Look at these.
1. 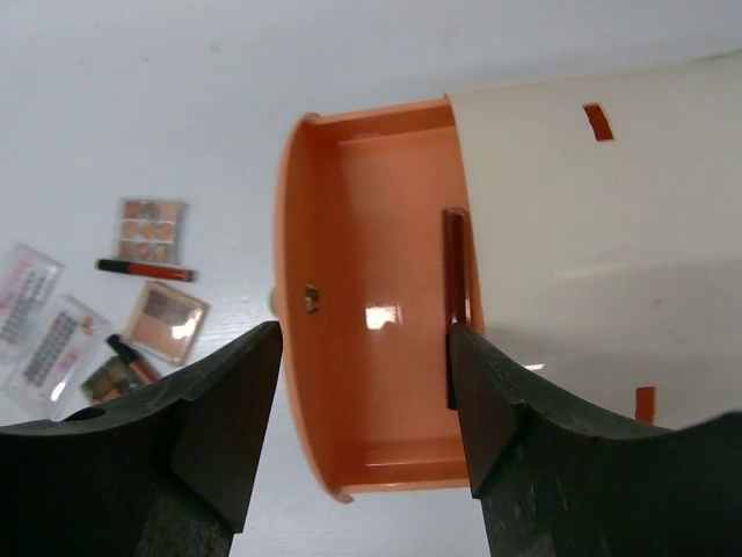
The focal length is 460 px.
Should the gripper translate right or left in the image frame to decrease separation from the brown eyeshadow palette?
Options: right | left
left
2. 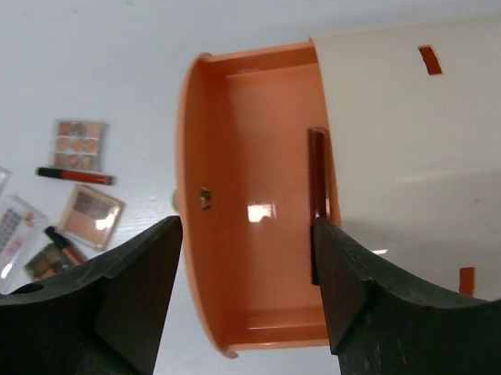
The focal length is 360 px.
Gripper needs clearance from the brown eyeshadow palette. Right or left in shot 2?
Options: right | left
right
